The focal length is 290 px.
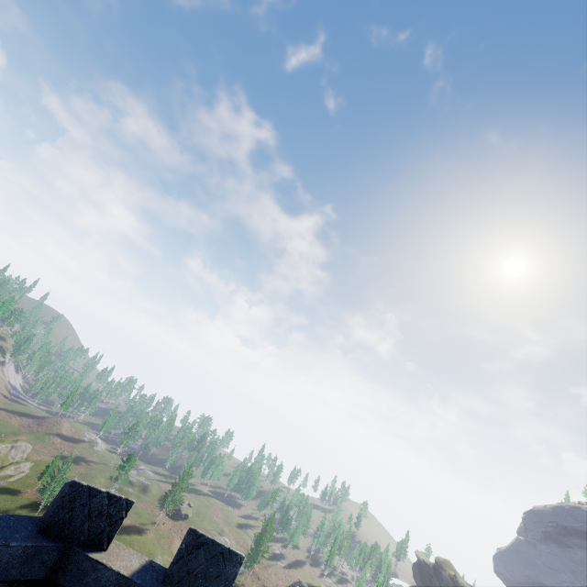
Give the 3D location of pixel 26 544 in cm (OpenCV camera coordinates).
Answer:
(-479, 449, 525)

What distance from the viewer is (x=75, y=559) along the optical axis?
5691 mm

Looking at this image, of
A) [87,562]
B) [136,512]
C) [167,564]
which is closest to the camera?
[87,562]

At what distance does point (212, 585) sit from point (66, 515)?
10.8 ft

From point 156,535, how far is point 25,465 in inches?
1274

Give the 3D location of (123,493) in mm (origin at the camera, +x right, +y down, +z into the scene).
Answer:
(-44455, 52363, 76688)

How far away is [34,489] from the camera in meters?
59.7

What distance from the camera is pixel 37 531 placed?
18.6 ft

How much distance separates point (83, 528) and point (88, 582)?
90 centimetres

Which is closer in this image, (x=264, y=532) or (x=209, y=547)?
(x=209, y=547)

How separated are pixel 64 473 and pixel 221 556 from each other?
70359 millimetres

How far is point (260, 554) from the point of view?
69.1 m

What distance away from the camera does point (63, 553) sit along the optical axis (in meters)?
5.68

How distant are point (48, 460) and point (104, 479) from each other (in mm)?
14602

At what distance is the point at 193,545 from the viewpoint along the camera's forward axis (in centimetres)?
627

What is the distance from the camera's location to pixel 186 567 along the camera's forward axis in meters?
6.13

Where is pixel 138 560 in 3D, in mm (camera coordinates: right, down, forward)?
(-3324, 5750, 6312)

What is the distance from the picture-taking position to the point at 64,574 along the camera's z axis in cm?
559

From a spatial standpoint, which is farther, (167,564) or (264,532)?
(264,532)

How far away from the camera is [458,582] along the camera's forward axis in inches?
2997

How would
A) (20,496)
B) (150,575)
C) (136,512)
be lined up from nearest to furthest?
(150,575)
(20,496)
(136,512)

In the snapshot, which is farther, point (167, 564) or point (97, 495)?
point (167, 564)

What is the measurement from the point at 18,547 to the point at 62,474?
231ft
